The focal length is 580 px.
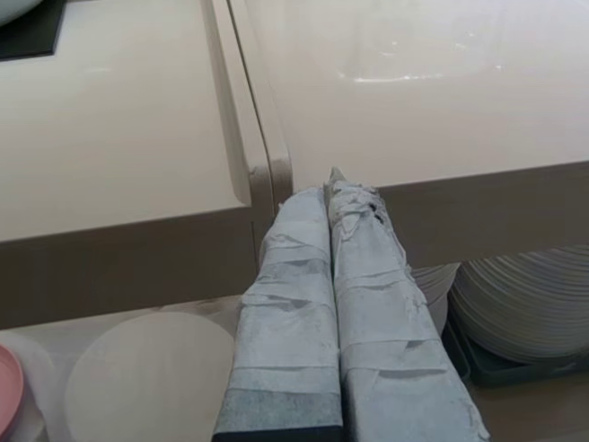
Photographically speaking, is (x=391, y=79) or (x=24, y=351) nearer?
(x=391, y=79)

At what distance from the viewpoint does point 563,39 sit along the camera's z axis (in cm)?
54.8

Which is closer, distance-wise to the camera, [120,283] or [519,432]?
[120,283]

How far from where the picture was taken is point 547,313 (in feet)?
2.43

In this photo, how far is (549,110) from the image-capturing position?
0.46 meters

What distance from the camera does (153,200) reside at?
0.39 metres

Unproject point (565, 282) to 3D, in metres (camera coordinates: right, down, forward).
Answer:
(0.330, 0.075, 0.703)

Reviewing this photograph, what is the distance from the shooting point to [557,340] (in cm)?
77.4

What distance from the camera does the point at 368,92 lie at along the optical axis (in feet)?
1.59

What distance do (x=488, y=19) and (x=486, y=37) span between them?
0.04m

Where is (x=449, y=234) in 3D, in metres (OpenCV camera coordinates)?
(0.116, 0.010, 0.431)

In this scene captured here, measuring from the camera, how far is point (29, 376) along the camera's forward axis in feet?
2.41

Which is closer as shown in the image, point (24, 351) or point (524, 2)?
point (524, 2)

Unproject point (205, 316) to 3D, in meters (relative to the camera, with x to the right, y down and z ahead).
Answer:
(-0.125, 0.134, 0.804)

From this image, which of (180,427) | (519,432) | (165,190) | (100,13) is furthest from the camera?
(519,432)

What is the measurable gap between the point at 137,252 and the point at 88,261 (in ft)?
0.11

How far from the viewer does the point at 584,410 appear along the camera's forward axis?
781 millimetres

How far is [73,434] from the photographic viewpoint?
0.68 m

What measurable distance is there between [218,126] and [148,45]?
0.17 meters

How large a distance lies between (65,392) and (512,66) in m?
0.64

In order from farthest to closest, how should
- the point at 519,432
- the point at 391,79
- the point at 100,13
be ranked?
1. the point at 519,432
2. the point at 100,13
3. the point at 391,79

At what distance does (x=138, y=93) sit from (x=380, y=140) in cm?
21.4

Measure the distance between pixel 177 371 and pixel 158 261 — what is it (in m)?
0.40
